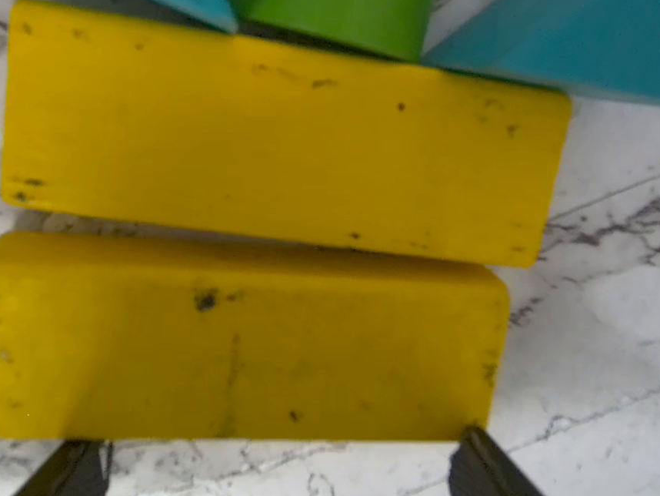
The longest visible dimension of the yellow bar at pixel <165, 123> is 8.8 cm.
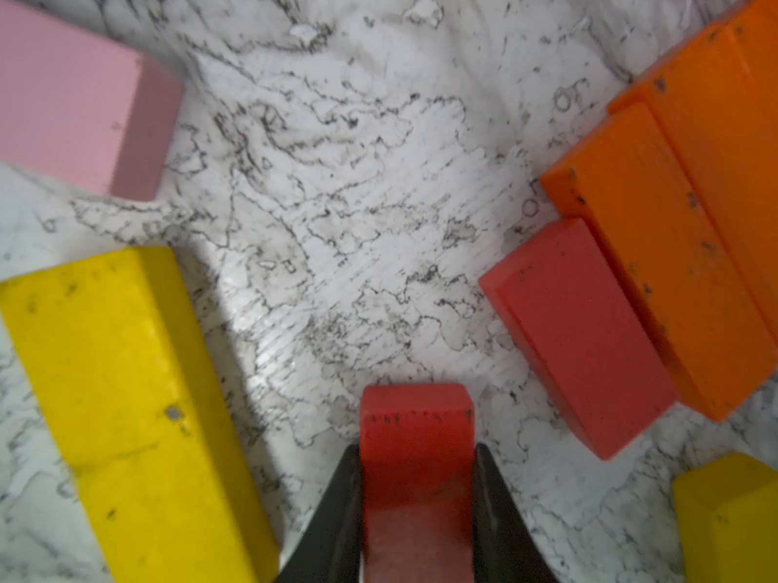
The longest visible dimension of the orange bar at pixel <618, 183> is 8.9 cm.
